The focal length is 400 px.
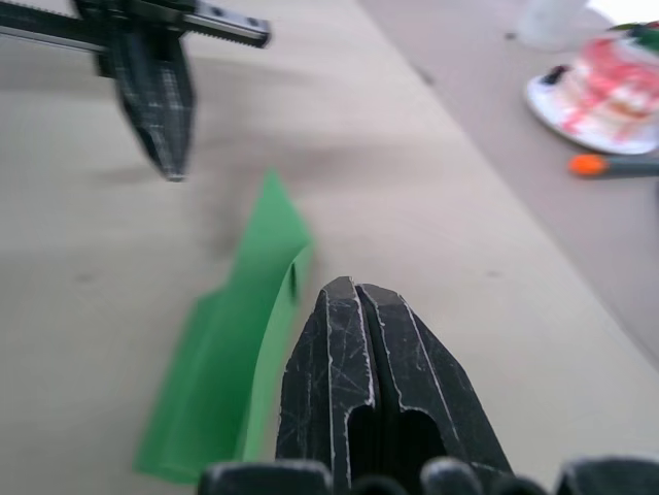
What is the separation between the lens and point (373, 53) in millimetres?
391

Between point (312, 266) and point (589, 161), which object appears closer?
point (312, 266)

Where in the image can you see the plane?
(232,351)

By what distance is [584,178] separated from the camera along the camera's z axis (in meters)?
0.331

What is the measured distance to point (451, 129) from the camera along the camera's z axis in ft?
1.101

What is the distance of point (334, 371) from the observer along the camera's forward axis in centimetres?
6.3

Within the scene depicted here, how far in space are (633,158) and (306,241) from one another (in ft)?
1.040

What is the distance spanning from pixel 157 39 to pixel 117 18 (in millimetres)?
18

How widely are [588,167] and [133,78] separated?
0.334 metres

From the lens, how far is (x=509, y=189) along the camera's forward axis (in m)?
0.300

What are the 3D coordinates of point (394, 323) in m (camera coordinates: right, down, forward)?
(0.012, 0.014, 0.073)

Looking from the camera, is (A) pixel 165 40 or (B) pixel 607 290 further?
(B) pixel 607 290

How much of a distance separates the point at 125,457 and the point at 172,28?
195 millimetres

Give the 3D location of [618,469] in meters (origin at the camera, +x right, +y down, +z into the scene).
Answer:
(0.035, 0.027, 0.049)

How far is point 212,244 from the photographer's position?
0.213 meters

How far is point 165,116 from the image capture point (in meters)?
0.188

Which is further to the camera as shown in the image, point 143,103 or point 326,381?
point 143,103

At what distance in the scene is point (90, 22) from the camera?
198mm
